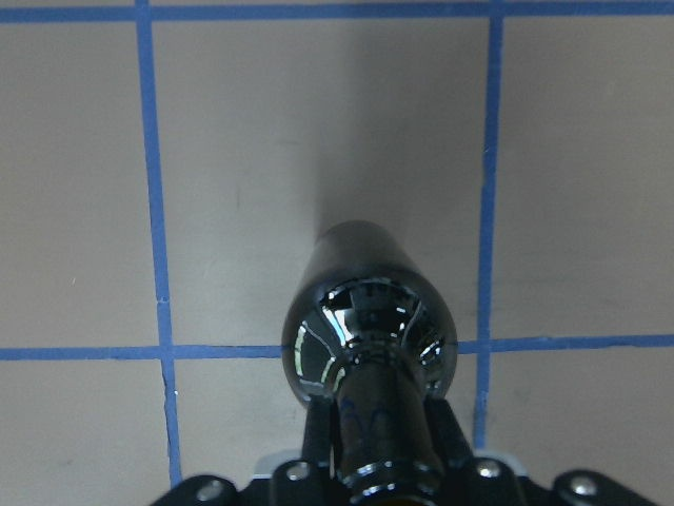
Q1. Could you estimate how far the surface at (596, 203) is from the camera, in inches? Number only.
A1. 15.2

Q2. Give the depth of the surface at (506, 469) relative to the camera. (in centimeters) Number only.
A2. 11.3

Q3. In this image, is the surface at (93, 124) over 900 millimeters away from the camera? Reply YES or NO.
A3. NO

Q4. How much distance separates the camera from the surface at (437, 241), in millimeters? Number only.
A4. 390

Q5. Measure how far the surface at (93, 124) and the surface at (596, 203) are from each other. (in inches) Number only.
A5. 15.8

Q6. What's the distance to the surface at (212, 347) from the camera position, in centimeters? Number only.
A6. 40.2

